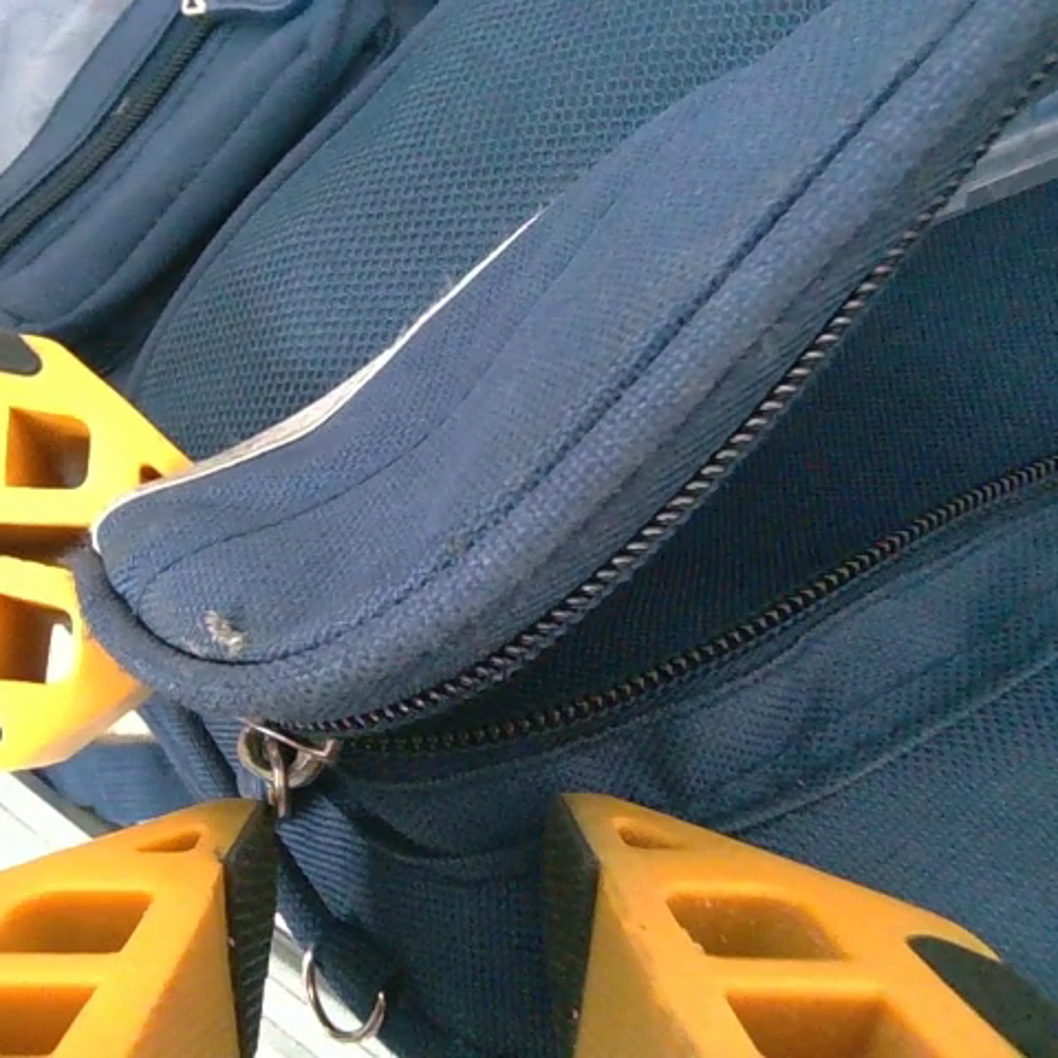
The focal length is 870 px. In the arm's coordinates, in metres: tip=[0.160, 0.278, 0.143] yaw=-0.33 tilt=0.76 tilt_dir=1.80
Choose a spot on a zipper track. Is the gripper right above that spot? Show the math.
Zipper track: at (413, 706)
Where the gripper would land: (454, 820)
Gap right in the picture: about 0.011 m (measured in the arm's xy plane; from this camera angle, the point appears left of the landing spot)
Gap up in the picture: about 0.014 m
Picture right, in the arm's axes = (cos(yaw), sin(yaw)) = (cos(-0.33), sin(-0.33)) = (0.946, -0.324)
Picture up, in the arm's axes = (-sin(yaw), cos(yaw)) = (0.324, 0.946)
Move = gap right * picture right + gap up * picture up = 0.011 * (0.946, -0.324) + 0.014 * (0.324, 0.946) = (0.015, 0.010) m
New position = tip + move = (0.160, 0.278) + (0.015, 0.010) = (0.175, 0.288) m
Length of the move = sqrt(0.015^2 + 0.010^2) = 0.018 m
Lined up (within 0.02 m)? 0.018 < 0.02, so yes
